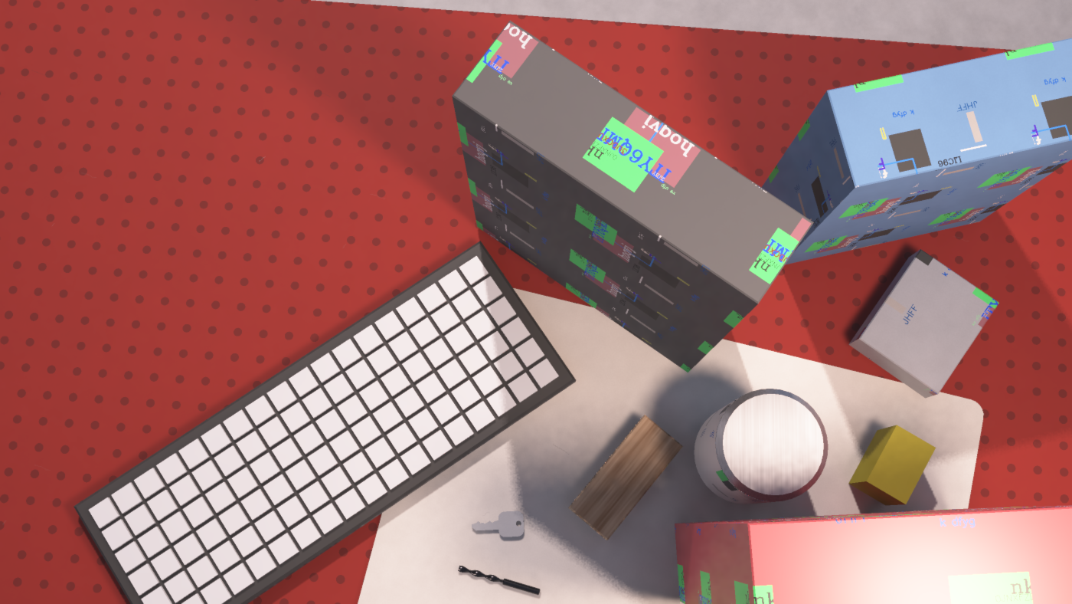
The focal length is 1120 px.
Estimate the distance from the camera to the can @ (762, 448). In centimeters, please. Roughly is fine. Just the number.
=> 73
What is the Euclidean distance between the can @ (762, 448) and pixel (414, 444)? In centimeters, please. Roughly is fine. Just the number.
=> 26
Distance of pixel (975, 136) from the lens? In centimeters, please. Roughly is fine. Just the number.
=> 67
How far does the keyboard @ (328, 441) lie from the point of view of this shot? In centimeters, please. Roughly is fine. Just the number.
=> 83
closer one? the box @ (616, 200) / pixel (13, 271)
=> box @ (616, 200)
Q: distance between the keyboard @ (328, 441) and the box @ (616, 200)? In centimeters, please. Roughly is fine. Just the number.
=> 34
